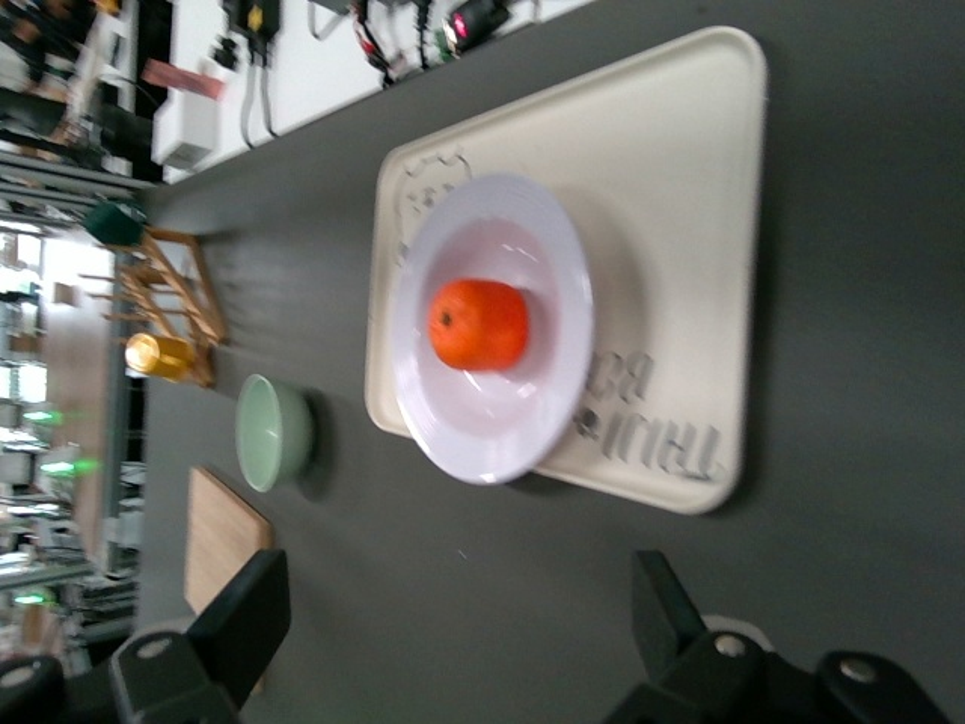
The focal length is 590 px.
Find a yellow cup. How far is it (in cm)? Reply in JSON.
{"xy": [166, 358], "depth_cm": 96.3}
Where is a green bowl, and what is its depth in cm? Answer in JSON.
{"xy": [263, 436], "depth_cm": 73.2}
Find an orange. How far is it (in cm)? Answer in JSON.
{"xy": [477, 315], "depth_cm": 39.4}
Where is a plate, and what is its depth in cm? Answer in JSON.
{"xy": [484, 426], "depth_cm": 44.1}
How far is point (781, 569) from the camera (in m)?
0.29
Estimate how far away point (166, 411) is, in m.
1.23
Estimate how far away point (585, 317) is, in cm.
35.3
